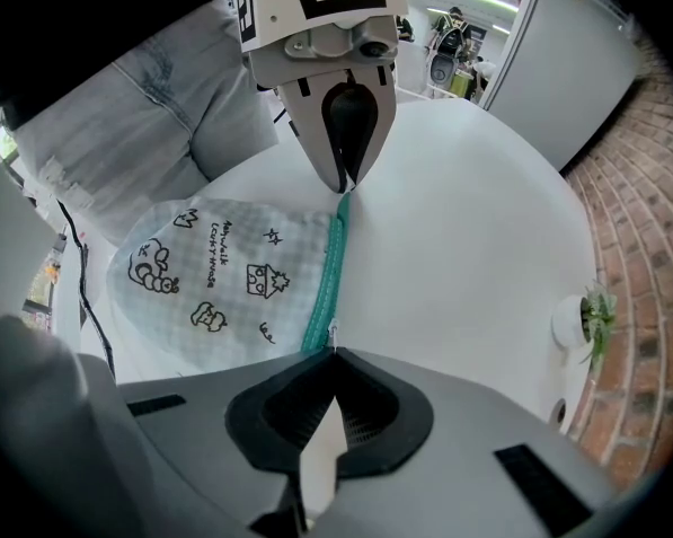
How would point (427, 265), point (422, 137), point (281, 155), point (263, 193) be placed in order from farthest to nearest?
point (422, 137) → point (281, 155) → point (263, 193) → point (427, 265)

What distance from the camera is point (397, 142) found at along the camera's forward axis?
20.5cm

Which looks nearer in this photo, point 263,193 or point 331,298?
point 331,298

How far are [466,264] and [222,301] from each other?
205mm

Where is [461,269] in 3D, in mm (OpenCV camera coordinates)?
(116, 1, 138)

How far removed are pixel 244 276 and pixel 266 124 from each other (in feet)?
0.780

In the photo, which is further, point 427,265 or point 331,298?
point 427,265

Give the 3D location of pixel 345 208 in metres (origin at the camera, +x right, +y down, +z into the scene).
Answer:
(0.008, -0.052, 0.141)

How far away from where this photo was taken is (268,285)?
0.353ft

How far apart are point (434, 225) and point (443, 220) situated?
0.048ft

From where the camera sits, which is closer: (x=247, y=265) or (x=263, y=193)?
(x=247, y=265)

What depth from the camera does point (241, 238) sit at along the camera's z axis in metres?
0.106

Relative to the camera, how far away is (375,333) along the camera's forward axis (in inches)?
4.73

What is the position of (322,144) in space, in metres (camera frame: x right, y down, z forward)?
(-0.010, -0.094, 0.112)

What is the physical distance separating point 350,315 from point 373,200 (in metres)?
0.114

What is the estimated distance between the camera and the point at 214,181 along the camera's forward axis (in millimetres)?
177

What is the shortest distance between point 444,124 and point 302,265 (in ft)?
1.326

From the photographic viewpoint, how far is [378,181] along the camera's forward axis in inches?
6.78

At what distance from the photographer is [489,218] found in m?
0.162

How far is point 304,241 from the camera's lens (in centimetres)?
11.6

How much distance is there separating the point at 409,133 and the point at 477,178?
0.127m

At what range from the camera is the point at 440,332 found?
0.120m

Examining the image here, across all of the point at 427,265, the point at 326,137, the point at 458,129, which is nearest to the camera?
the point at 326,137
